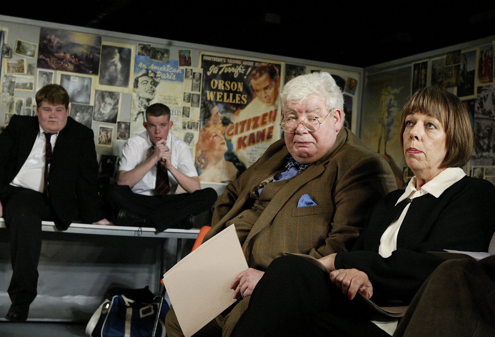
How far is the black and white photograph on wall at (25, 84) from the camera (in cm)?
379.5
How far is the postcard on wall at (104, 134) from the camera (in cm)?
397.5
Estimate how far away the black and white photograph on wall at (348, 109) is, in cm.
457.8
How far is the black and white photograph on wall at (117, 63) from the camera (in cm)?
397.1
